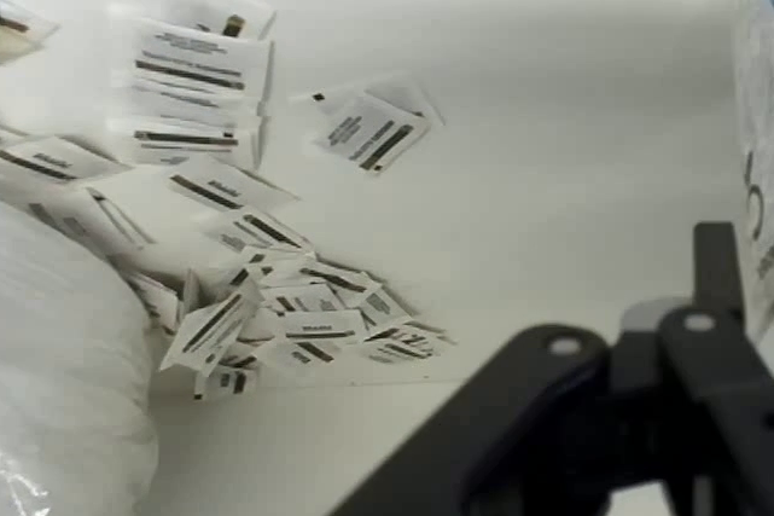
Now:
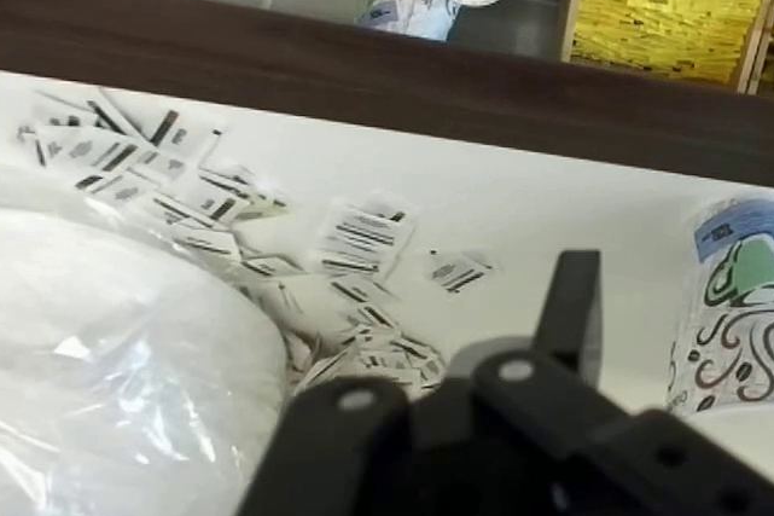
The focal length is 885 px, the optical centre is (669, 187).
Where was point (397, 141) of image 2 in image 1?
out of view
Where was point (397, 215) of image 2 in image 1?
[231, 25]
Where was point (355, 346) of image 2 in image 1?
[251, 284]
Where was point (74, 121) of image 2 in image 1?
out of view
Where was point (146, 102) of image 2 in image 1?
out of view
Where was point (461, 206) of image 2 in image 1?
out of view
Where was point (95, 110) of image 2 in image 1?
out of view
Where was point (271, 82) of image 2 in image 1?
out of view
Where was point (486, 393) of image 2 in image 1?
on the gripper
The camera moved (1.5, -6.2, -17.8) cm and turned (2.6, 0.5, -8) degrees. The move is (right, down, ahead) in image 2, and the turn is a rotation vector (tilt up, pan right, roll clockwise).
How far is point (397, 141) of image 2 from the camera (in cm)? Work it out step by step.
Same point in image 1: out of view, so can't triangulate
Depth ≈ 37.6 cm
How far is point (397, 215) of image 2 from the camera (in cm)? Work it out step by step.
Same point in image 1: (231, 25)
Lens distortion: small
Corrected for the turn = (231, 25) rotated by (-2.6, -0.5, 8) degrees = (249, 6)
Parallax in y = 6 - 215 = -209 px
Pixels from centre = 6 - 187 = -181 px
Depth = (focal length × move down - pixels from centre × move ahead) / parallax = (885 × (-6.2) - (-181) × (-17.8)) / (-209) = (-5487 - 3221.8) / (-209) = -8708.8 / (-209) = 41.7 cm
